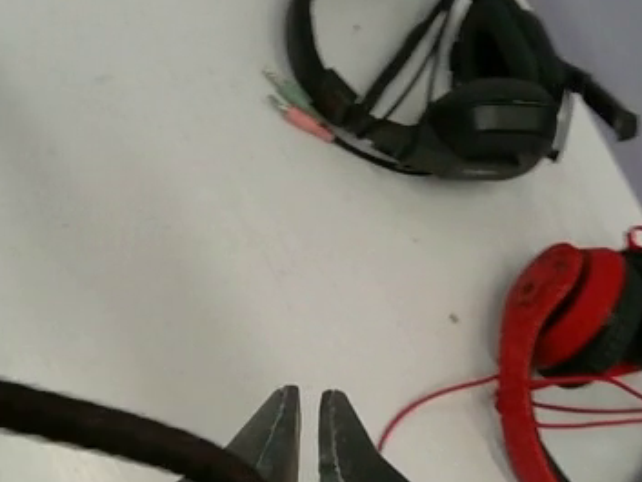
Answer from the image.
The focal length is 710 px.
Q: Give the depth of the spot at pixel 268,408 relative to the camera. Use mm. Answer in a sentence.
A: The spot at pixel 268,408 has a depth from the camera of 127 mm.
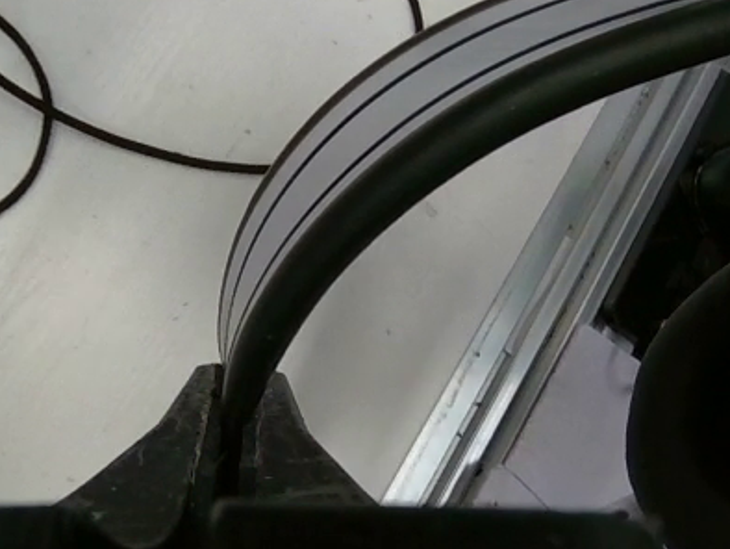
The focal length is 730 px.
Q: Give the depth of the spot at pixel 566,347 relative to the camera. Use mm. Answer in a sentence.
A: The spot at pixel 566,347 has a depth from the camera of 403 mm.
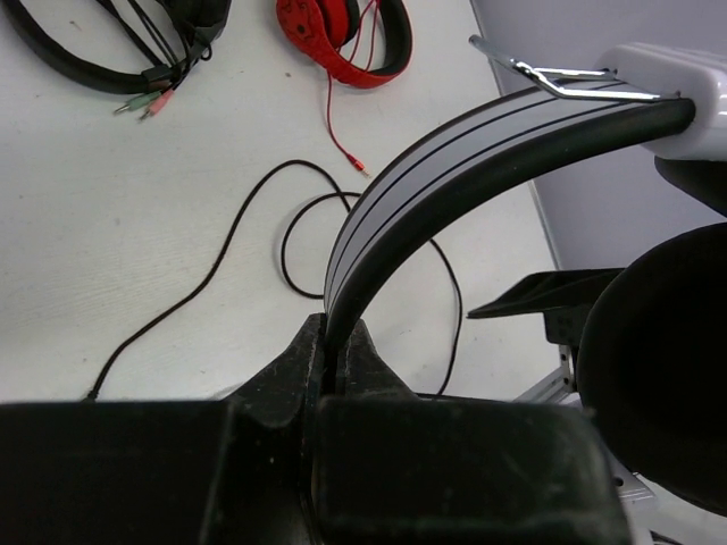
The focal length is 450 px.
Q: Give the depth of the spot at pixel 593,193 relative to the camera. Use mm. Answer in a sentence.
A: The spot at pixel 593,193 has a depth from the camera of 721 mm.
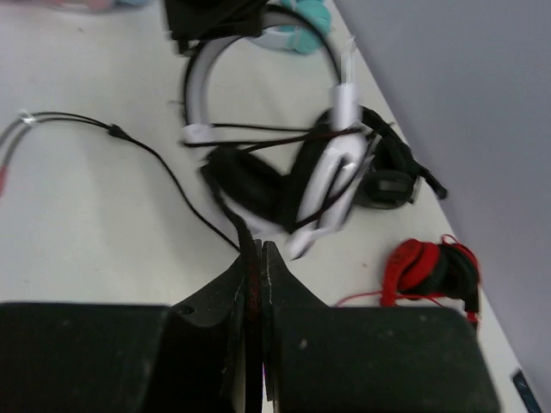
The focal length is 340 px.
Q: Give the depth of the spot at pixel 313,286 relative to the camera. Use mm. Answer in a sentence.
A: The spot at pixel 313,286 has a depth from the camera of 476 mm.
